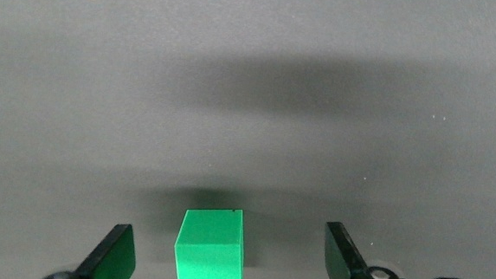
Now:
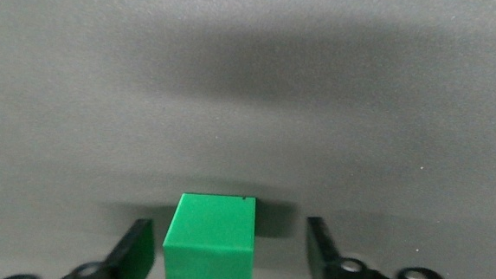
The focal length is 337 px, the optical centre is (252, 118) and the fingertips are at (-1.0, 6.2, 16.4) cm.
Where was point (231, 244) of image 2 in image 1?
[224, 243]
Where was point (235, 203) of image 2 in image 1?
[227, 214]
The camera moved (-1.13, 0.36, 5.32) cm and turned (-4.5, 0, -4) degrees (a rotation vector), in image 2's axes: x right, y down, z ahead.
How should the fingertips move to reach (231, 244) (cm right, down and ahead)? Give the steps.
Same point in image 1: (224, 243)
Lens distortion: small
Corrected for the turn = (224, 243) rotated by (4.5, 0, 4) degrees = (217, 212)
Parallax in y = 212 - 244 = -32 px
Pixels from centre = 212 - 118 = 94 px
Depth = (focal length · move down - pixels from centre · move ahead) / parallax = (337 · 0.36 - 94 · 5.32) / (-32) = (121.32 - 500.08) / (-32) = -378.76 / (-32) = 11.8 cm
Right of the camera = (x - centre x) · depth / focal length = (231 - 252) · 11.8 / 337 = -0.7 cm
Down from the camera = (y - centre y) · depth / focal length = (244 - 118) · 11.8 / 337 = 4.4 cm
From the fingertips = (right, down, depth) - fingertips = (-0.7, 4.4, 11.8) - (-1.0, 6.2, 16.4) = (0.3, -1.8, -4.6) cm
Between the fingers? no
